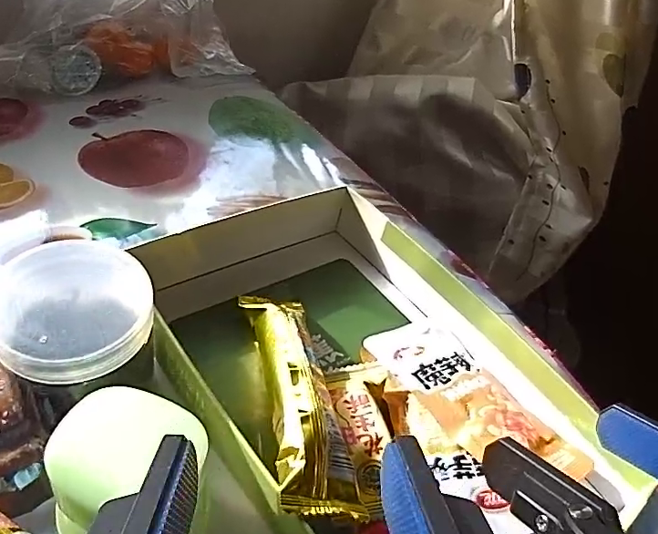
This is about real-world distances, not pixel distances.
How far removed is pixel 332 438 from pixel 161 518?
0.415ft

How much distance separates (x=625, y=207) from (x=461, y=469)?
2.221ft

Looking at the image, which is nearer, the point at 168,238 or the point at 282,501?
the point at 282,501

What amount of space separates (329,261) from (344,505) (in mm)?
170

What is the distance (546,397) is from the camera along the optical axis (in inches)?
10.27

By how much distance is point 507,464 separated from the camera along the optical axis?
0.162 metres

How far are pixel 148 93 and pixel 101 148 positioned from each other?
0.105 meters

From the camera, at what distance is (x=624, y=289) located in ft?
2.777

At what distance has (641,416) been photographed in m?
0.182

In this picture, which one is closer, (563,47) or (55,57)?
(55,57)

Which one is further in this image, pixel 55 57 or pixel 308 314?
pixel 55 57

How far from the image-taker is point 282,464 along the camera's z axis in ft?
0.646

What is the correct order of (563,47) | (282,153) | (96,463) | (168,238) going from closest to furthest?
1. (96,463)
2. (168,238)
3. (282,153)
4. (563,47)

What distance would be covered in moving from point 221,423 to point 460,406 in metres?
0.110

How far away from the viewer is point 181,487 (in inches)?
3.87

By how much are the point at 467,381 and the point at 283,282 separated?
115 mm

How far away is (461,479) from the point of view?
0.217 meters

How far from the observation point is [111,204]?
1.122 feet

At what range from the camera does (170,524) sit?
0.281 feet

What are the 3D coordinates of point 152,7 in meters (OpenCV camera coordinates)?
(-0.141, -0.218, 0.414)

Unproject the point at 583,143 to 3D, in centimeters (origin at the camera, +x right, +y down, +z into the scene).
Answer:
(30.6, -15.1, 61.3)

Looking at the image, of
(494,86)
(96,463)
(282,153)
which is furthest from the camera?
(494,86)

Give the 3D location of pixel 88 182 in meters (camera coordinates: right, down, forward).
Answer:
(-0.162, -0.060, 0.355)
